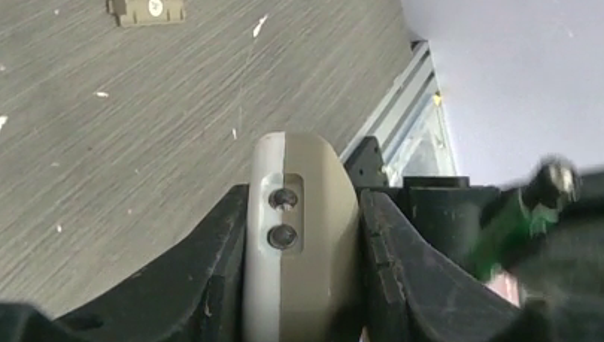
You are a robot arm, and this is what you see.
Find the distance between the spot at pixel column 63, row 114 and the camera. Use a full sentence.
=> From the viewpoint of this photo, the spot at pixel column 63, row 114 is 34.0 centimeters away.
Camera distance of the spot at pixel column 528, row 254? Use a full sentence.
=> The spot at pixel column 528, row 254 is at a depth of 15.1 centimeters.
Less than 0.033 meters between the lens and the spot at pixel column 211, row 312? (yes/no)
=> No.
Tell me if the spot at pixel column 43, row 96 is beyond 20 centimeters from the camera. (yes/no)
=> Yes.
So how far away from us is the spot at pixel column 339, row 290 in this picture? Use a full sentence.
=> The z-distance from the camera to the spot at pixel column 339, row 290 is 11.1 centimeters.
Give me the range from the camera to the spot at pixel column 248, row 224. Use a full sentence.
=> From where the picture was taken, the spot at pixel column 248, row 224 is about 11.7 centimeters away.
